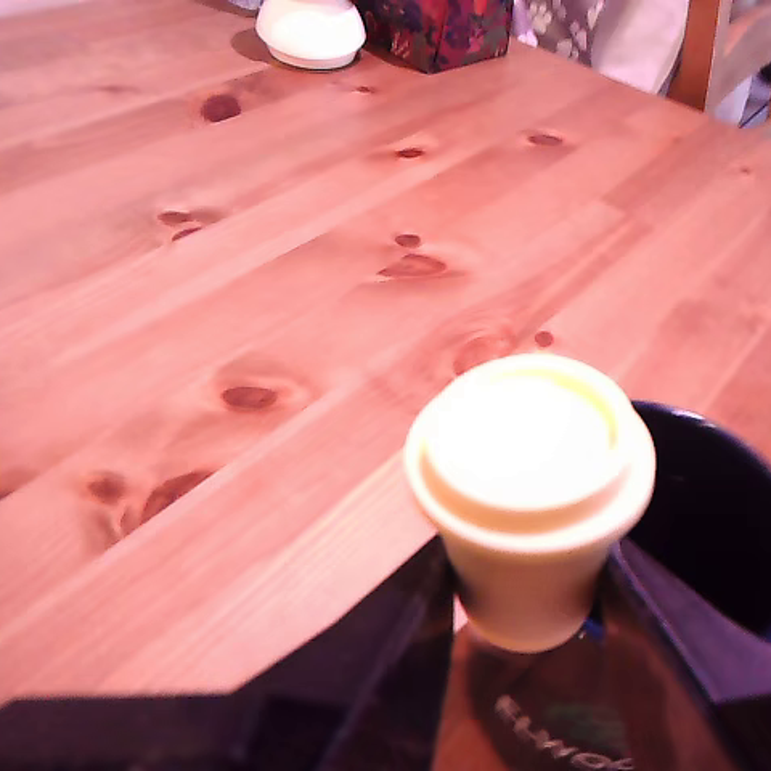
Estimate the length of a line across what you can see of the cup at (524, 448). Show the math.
Real size ~ 4.2 cm
Opposite edges: (487, 364), (592, 600)
Size in the image = sqrt((592 - 487)**2 + (600 - 364)**2) = 258 px
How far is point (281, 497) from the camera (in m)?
0.29
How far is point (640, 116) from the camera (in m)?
0.59
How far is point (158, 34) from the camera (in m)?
0.57
